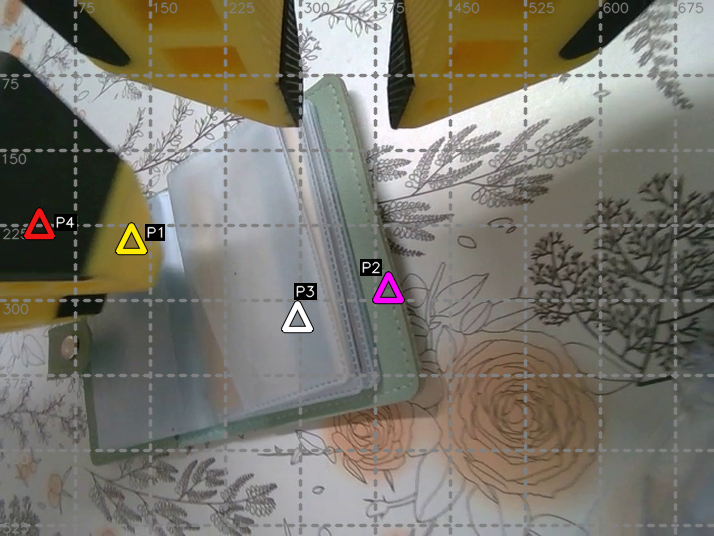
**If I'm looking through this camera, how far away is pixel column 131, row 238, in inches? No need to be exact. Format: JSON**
{"value_in": 5}

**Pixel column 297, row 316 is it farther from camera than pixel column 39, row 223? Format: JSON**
{"value": true}

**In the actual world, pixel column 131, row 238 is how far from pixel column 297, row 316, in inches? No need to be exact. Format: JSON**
{"value_in": 2}

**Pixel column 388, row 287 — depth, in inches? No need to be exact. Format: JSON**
{"value_in": 5}

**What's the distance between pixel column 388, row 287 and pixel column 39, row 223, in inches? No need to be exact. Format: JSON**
{"value_in": 3}

